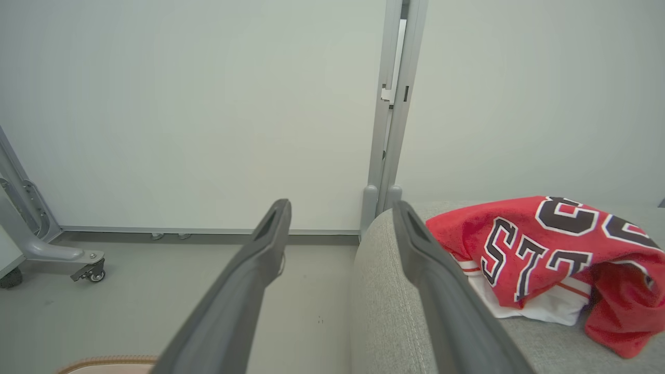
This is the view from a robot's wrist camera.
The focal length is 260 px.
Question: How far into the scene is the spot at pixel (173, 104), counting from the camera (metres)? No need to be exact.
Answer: 0.59 m

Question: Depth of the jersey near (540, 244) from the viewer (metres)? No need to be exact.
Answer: 0.22 m

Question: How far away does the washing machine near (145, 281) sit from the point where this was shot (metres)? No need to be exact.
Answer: I don't see any washing machine in this image.

